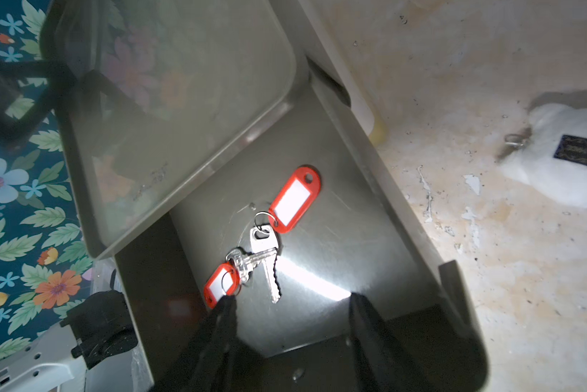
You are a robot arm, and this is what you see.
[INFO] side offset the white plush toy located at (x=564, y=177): Right: 8 in.
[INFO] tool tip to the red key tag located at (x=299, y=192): 3 in.
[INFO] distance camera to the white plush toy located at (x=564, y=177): 7 in.
